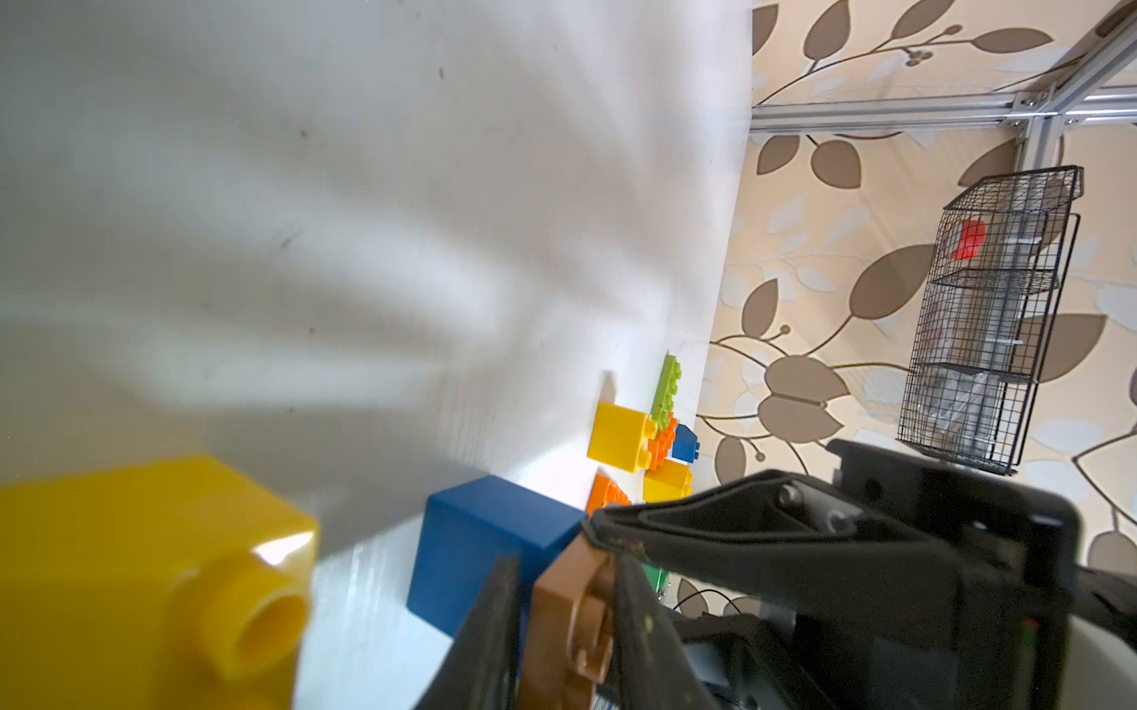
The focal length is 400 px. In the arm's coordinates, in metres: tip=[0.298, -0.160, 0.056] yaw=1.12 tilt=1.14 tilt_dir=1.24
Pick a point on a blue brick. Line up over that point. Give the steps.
Blue brick: at (487, 519)
Where the gripper would land: (482, 542)
Error right in the image ≈ 0.003 m
Error up in the image ≈ 0.005 m
Image right, in the arm's axes = (cos(yaw), sin(yaw)) = (cos(1.12), sin(1.12)) = (0.436, 0.900)
Image up, in the arm's axes = (-sin(yaw), cos(yaw)) = (-0.900, 0.436)
Move = error right × image right + error up × image up = 0.003 × (0.436, 0.900) + 0.005 × (-0.900, 0.436) = (-0.003, 0.005) m
New position = tip + move = (0.298, -0.160) + (-0.003, 0.005) = (0.295, -0.155) m
Length of the move = √((-0.003)² + 0.005²) = 0.006 m
Lined up already (within 0.02 m)? 0.006 < 0.02, so yes
